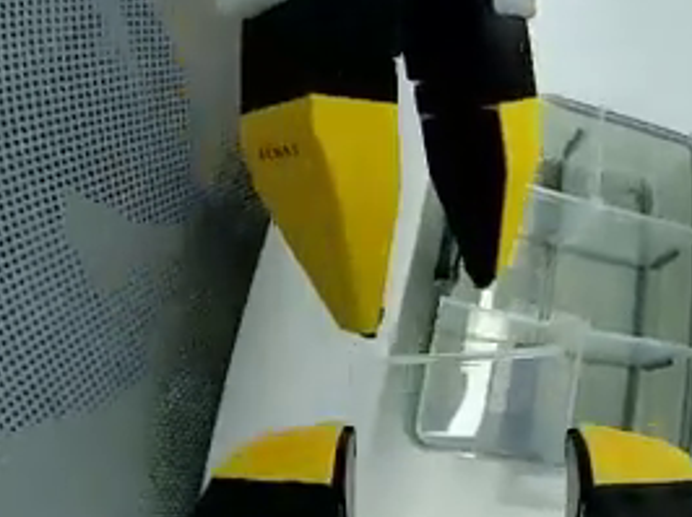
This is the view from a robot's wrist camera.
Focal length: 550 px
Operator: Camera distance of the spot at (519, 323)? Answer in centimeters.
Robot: Roughly 20.5cm from the viewpoint.
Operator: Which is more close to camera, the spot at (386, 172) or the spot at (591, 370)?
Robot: The spot at (386, 172) is in front.
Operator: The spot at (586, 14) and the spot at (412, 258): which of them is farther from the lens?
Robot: Farther: the spot at (586, 14)
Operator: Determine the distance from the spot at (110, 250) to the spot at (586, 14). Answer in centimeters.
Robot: Close to 31.2cm.
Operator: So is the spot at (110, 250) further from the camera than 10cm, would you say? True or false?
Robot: True
